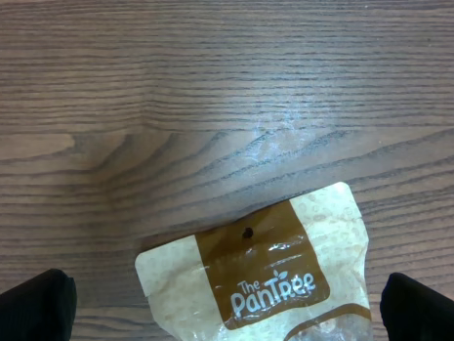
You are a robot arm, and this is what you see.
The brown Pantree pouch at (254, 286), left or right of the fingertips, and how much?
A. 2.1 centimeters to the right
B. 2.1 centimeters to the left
A.

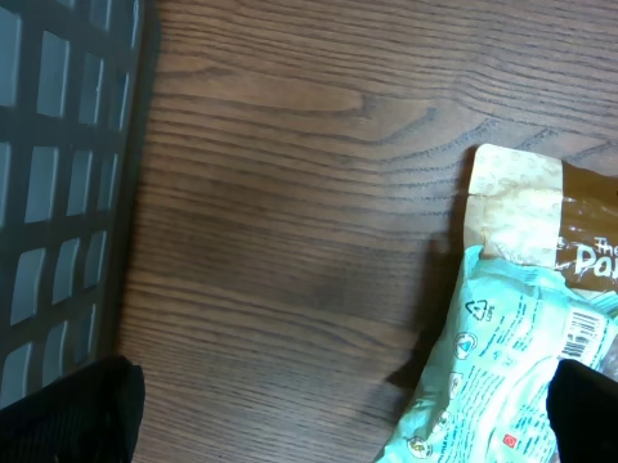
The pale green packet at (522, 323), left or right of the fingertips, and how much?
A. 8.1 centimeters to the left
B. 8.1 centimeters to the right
B.

